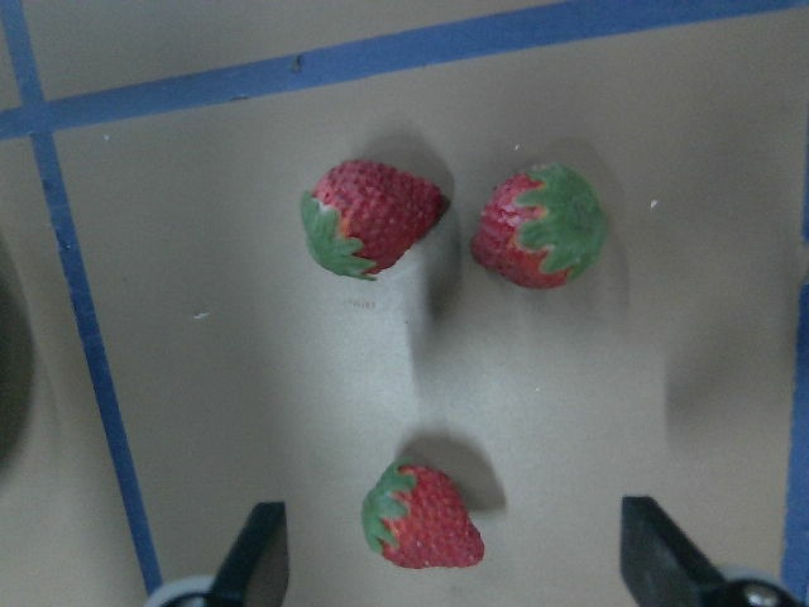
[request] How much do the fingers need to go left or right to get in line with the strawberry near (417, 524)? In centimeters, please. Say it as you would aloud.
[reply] Left by one centimetre.
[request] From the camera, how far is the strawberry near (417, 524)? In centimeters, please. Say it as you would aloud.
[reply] Seventeen centimetres.
